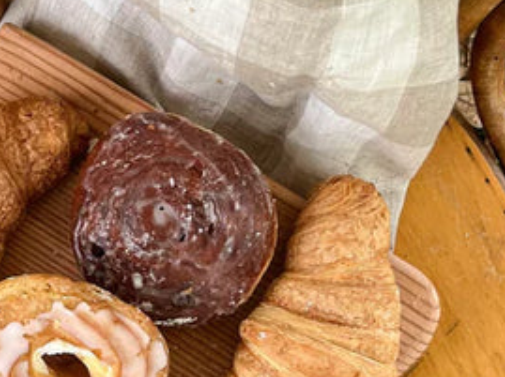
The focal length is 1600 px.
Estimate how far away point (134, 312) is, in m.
0.80
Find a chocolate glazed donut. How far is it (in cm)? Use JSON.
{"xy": [173, 220], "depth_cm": 79.5}
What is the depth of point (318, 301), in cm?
82.5
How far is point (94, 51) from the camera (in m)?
0.91
